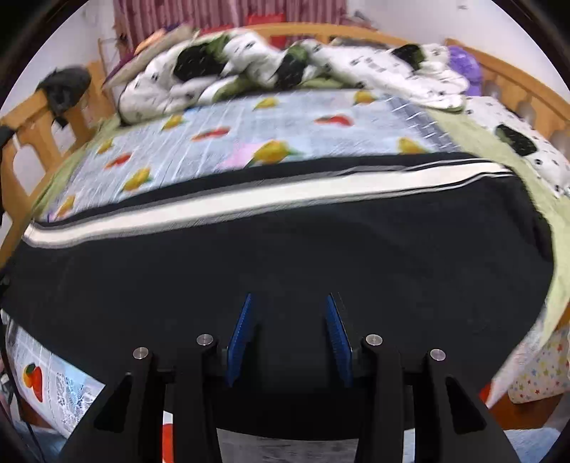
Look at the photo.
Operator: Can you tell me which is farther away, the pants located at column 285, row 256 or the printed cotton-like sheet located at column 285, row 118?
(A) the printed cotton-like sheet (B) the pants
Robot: A
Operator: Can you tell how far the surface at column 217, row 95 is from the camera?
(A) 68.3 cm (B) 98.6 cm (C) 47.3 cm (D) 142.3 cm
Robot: C
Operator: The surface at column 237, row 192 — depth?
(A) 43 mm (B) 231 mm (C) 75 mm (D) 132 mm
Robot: B
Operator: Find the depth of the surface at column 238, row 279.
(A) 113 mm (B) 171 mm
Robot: B
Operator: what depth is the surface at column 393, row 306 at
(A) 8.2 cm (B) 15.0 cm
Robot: B
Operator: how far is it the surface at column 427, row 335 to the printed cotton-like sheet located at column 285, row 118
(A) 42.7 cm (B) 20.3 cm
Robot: A
